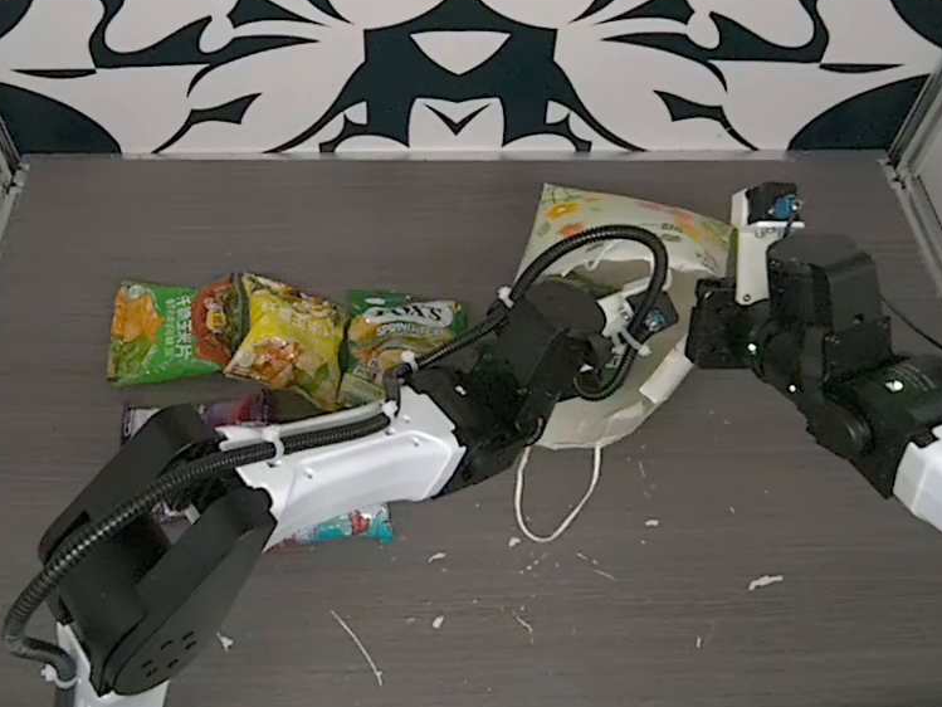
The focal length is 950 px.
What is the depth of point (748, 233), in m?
0.74
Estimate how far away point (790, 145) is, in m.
1.28
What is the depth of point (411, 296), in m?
1.08
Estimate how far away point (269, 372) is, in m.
0.97
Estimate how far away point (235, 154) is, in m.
1.27
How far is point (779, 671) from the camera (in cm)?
83.4
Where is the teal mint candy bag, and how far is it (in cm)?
(377, 525), 90.2 cm
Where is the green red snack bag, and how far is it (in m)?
(162, 332), 1.021 m
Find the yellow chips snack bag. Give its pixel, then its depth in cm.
(291, 340), 97.9 cm
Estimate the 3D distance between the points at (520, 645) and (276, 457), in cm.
44.4
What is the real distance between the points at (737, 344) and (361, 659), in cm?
43.1
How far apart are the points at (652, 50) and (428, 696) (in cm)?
77.2
